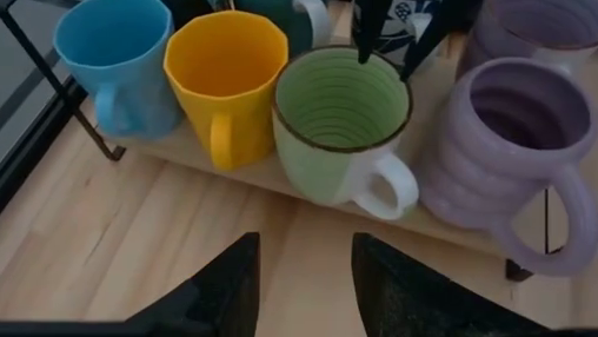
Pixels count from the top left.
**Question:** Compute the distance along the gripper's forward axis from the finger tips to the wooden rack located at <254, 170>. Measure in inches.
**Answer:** 8.8 inches.

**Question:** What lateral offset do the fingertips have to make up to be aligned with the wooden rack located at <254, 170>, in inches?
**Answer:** Roughly 1.2 inches left.

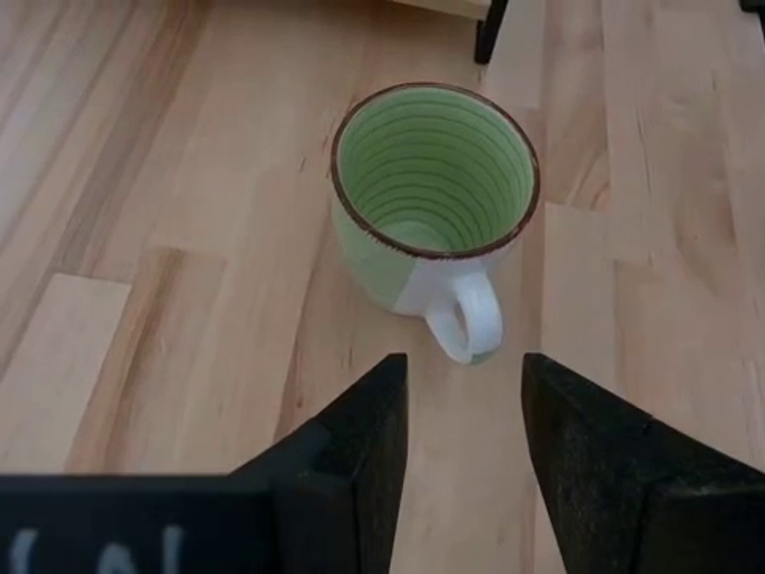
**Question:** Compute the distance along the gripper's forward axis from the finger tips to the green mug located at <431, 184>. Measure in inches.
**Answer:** 6.9 inches.

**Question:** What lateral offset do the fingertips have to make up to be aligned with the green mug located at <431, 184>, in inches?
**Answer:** Roughly 0.3 inches left.

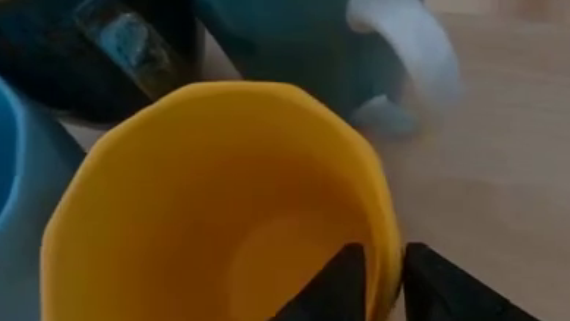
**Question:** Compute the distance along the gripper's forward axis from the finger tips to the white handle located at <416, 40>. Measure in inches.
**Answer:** 1.6 inches.

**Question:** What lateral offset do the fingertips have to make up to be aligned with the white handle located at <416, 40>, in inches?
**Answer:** Roughly 0.3 inches right.

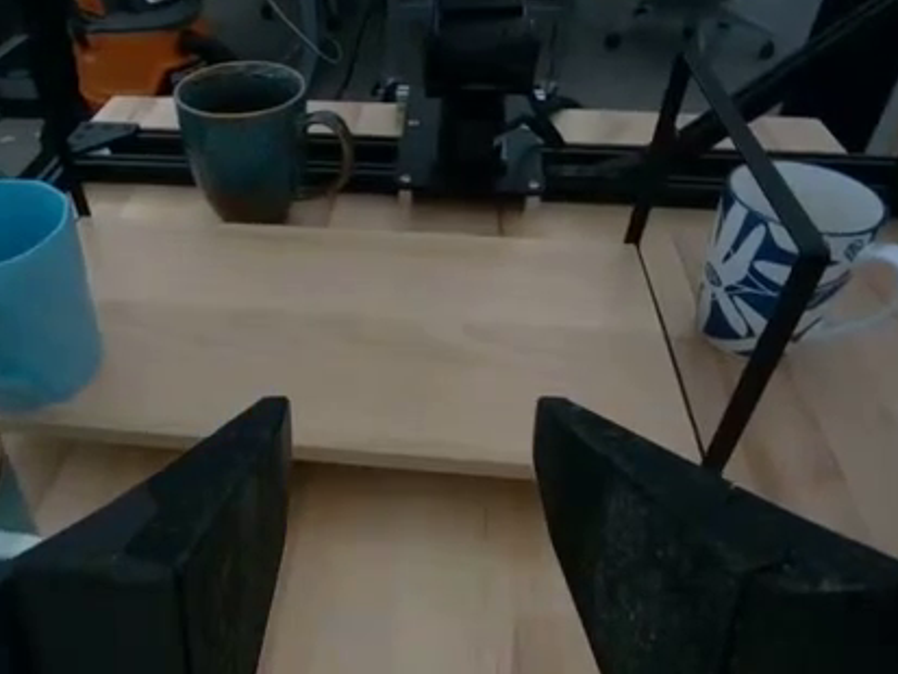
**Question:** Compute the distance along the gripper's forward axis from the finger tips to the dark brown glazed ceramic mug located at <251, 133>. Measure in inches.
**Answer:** 16.7 inches.

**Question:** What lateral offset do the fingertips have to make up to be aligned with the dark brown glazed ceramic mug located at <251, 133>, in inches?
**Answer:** Roughly 3.6 inches left.

